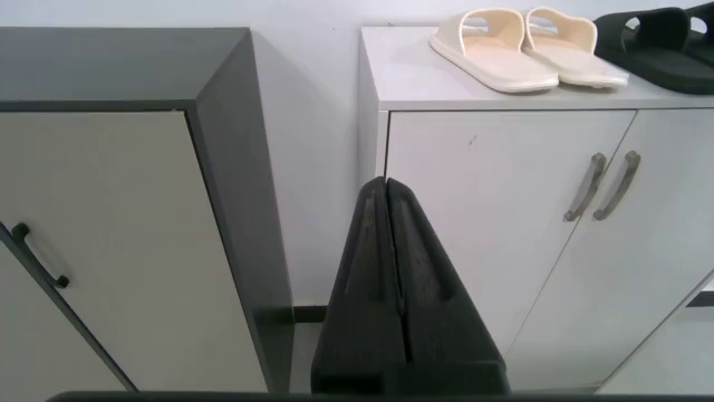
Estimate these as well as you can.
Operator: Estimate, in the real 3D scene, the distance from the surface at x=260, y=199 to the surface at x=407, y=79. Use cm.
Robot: 28.0 cm
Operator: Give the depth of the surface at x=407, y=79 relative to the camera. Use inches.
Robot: 14.5 in
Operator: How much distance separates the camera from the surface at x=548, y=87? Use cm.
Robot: 34.8 cm
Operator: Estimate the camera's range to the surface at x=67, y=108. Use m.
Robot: 0.306 m
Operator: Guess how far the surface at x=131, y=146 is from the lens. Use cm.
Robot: 31.7 cm
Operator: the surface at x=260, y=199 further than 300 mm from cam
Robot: Yes
